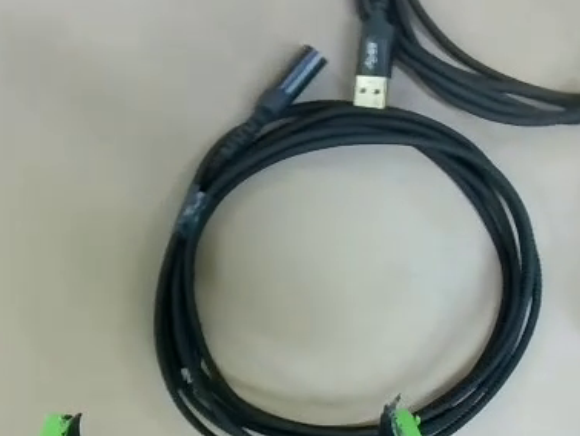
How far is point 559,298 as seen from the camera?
0.250 m

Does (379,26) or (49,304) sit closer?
(379,26)

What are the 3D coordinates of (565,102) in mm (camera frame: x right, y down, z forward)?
(124, -54, 226)

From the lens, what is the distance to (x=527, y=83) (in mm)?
225

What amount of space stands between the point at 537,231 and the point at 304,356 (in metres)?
0.125

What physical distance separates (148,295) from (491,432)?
0.614 ft

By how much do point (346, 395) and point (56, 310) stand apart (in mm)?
144

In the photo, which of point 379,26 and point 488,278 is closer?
point 379,26

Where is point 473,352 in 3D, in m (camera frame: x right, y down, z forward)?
(0.089, 0.063, 0.252)

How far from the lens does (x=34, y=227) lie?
0.771ft

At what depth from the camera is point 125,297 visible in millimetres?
242

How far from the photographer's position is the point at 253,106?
0.756 feet

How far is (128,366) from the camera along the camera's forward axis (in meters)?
0.247

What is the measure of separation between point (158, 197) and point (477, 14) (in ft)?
0.535

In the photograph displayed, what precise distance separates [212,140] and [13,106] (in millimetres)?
93

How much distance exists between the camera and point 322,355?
9.82 inches

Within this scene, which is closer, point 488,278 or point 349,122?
point 349,122

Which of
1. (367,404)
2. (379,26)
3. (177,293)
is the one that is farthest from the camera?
(367,404)

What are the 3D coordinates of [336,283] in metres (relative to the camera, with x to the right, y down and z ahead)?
(0.021, 0.029, 0.244)

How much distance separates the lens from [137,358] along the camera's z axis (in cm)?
24.7

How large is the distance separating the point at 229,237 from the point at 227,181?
0.027 meters

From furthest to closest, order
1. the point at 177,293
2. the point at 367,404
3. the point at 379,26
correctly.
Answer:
the point at 367,404, the point at 177,293, the point at 379,26

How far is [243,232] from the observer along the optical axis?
0.784 ft
